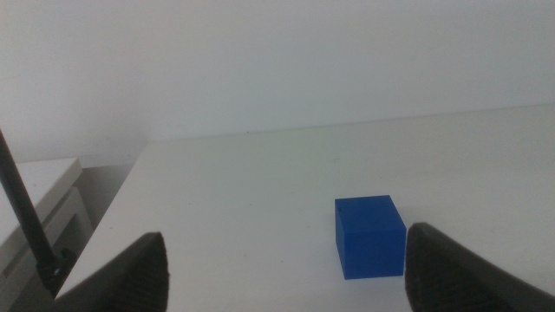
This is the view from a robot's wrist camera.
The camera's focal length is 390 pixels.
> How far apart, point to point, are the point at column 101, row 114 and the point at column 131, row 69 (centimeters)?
9.5 centimeters
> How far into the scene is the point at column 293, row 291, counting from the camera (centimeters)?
34.3 centimeters
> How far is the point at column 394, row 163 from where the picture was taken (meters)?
0.526 meters
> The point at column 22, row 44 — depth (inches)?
22.9 inches
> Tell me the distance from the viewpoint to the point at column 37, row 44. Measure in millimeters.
581 millimeters
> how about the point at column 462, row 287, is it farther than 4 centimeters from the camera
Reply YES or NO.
YES
